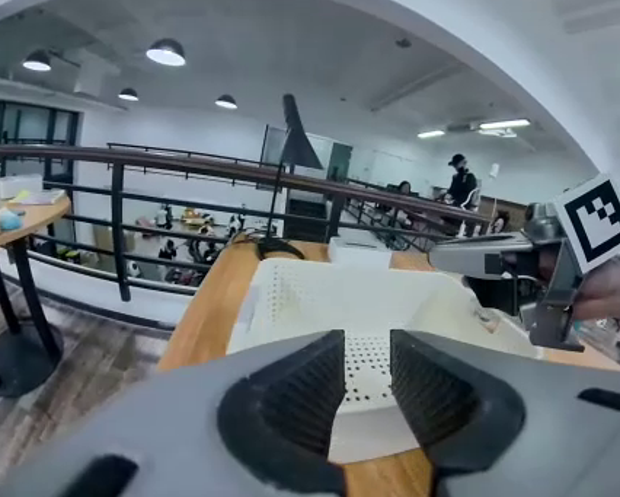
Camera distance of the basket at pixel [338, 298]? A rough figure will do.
0.38 metres
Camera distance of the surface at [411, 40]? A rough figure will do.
1.83 metres
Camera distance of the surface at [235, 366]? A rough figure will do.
0.08 metres
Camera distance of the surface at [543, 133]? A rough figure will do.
2.34 metres
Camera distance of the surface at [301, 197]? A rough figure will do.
6.29 metres
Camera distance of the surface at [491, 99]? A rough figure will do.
2.67 metres
